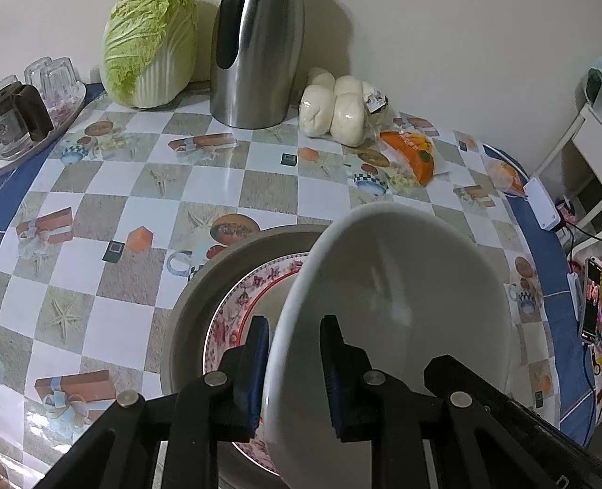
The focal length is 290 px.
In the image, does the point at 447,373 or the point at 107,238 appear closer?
the point at 447,373

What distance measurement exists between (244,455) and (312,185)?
0.298 meters

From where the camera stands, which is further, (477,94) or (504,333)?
(477,94)

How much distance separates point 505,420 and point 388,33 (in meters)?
0.535

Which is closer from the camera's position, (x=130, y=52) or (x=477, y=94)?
(x=130, y=52)

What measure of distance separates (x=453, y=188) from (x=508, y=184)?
0.153 meters

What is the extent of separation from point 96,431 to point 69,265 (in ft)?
0.876

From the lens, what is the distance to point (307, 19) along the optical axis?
367 millimetres

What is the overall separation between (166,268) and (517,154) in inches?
31.77

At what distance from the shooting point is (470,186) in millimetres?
444

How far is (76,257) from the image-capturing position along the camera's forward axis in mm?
238

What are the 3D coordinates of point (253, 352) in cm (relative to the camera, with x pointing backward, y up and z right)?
(-9.1, -3.6, -1.6)

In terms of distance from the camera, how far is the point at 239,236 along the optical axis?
296 mm

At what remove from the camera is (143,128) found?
1.168 feet

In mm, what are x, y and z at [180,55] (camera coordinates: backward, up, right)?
(-316, 268, -168)

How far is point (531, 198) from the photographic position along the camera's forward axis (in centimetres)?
48.0

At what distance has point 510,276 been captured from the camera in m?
0.351

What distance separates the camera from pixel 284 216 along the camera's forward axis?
319 millimetres

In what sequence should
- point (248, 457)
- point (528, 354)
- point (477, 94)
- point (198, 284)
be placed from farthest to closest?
1. point (477, 94)
2. point (528, 354)
3. point (198, 284)
4. point (248, 457)

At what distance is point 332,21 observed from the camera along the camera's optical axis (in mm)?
370

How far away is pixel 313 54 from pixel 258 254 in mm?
398

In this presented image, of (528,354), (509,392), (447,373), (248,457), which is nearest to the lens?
(447,373)

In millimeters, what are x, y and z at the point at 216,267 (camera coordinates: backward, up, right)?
(-212, -17, -64)
